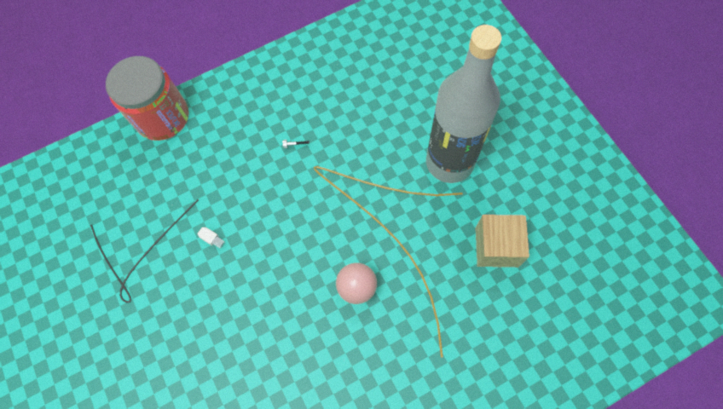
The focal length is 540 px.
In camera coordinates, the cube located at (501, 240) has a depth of 0.727m.
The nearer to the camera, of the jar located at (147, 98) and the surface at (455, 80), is the surface at (455, 80).
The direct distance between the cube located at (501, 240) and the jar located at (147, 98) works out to 0.533m.
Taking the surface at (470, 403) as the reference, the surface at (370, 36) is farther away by 0.207m.
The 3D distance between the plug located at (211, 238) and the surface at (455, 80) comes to 0.418m.
